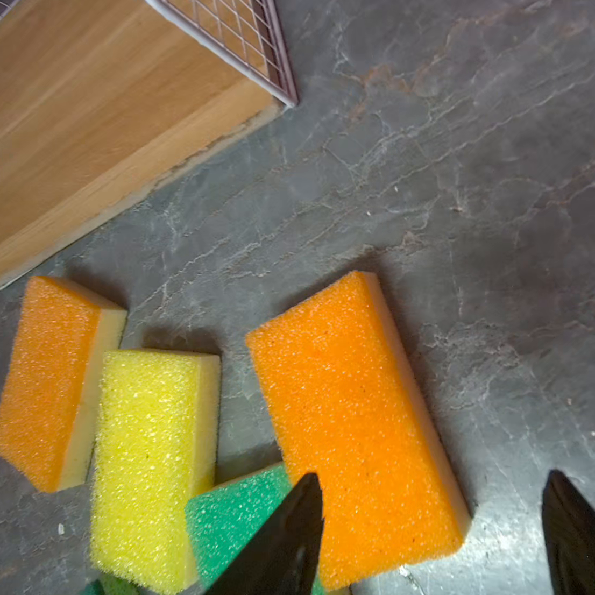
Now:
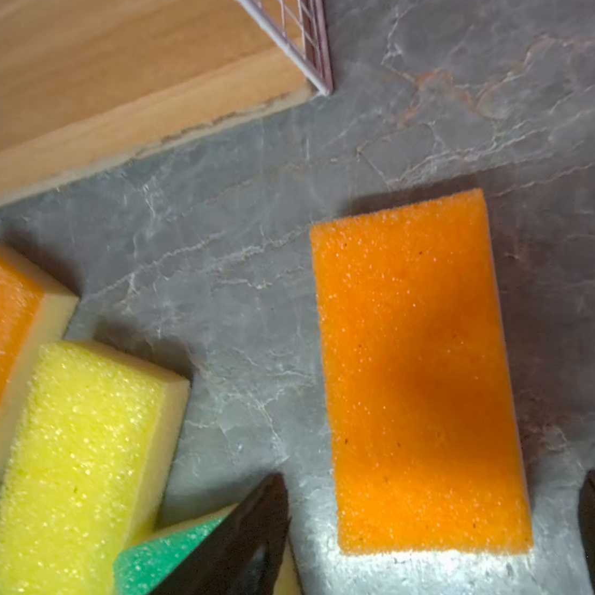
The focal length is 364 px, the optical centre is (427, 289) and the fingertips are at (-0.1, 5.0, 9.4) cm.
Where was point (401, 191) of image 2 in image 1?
[361, 174]
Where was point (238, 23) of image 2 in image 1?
[216, 64]
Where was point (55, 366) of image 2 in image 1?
[116, 367]
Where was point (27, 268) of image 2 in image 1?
[87, 293]
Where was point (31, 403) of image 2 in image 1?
[104, 400]
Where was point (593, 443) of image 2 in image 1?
[541, 353]
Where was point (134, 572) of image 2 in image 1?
[200, 514]
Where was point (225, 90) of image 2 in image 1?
[213, 119]
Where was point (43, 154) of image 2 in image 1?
[87, 200]
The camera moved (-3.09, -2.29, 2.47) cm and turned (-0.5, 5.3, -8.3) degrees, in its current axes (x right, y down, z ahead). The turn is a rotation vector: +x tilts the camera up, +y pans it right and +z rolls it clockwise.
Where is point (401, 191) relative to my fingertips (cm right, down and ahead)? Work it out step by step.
In image 1: (361, 174)
Lens distortion: small
With the camera's turn undone = (361, 174) rotated by (0.5, -5.3, 8.3) degrees = (344, 157)
Parallax in x = 344 - 401 = -57 px
Pixels from centre = 344 - 427 = -83 px
Depth = (focal length × move right - pixels from centre × move ahead) / parallax = (364 × (-3.09) - (-83) × 2.47) / (-57) = (-1124.76 - (-205.01)) / (-57) = -919.75 / (-57) = 16.1 cm
Right of the camera ≈ -1.2 cm
Down from the camera ≈ -4.0 cm
Offset = (right, down, depth) - fingertips = (-1.2, -4.0, 16.1) - (-0.1, 5.0, 9.4) = (-1.1, -9.0, 6.7) cm
Between the fingers? no
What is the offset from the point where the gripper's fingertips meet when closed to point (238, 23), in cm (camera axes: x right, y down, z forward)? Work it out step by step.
In image 1: (216, 64)
Lens distortion: small, but non-square pixels can throw off triangulation
Depth ≈ 16.5 cm
Right of the camera ≈ -8.6 cm
Down from the camera ≈ -11.3 cm
Offset = (right, down, depth) - fingertips = (-8.6, -11.3, 16.5) - (-0.1, 5.0, 9.4) = (-8.5, -16.3, 7.1) cm
Between the fingers? no
